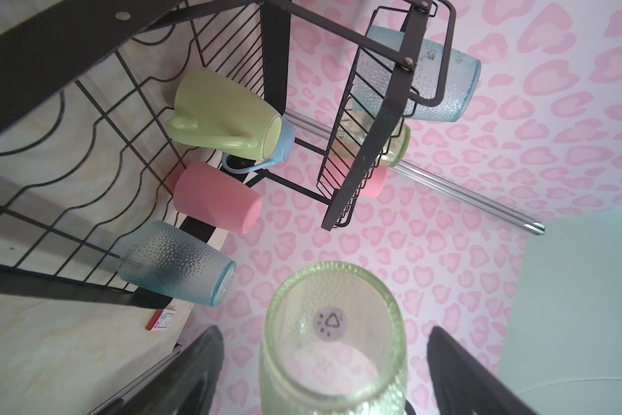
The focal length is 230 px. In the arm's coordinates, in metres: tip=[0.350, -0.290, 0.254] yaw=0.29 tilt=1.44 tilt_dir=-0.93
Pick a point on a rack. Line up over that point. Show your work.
Rack: pixel (276, 53)
Where the gripper would land: left of the image
Error right in the image ≈ 0.222 m
Error up in the image ≈ -0.344 m
Image right, in the arm's axes = (cos(yaw), sin(yaw)) = (cos(0.29), sin(0.29)) = (0.958, 0.286)
Image up, in the arm's axes = (-sin(yaw), cos(yaw)) = (-0.286, 0.958)
Move = error right · image right + error up · image up = 0.222 · (0.958, 0.286) + (-0.344) · (-0.286, 0.958) = (0.311, -0.266) m
New position = tip + move = (0.350, -0.290) + (0.311, -0.266) = (0.661, -0.556) m
Length of the move = √(0.311² + (-0.266)²) = 0.409 m
Already lined up (within 0.02 m)? 0.409 ≥ 0.02, so no
